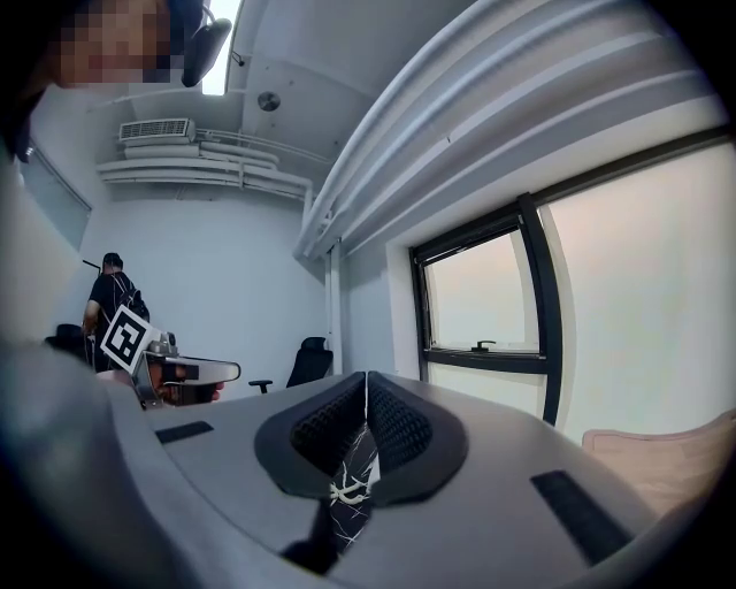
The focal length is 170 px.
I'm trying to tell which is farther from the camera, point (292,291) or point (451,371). point (292,291)
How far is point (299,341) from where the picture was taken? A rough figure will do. 1.9 meters
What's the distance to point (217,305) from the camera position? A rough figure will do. 1.5 meters
